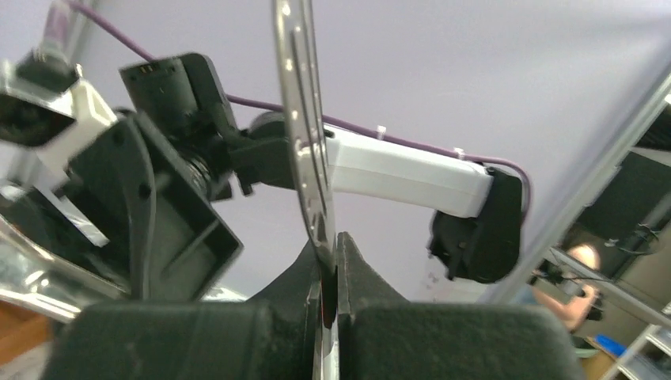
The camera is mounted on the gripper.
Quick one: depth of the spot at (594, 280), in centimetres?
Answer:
84.3 cm
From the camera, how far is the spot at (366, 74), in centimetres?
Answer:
67.8 cm
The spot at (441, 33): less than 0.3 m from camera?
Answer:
No
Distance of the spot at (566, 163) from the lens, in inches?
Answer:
28.8 in
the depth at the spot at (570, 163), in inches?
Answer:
28.8 in
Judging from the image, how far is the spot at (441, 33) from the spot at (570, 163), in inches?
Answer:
15.6 in
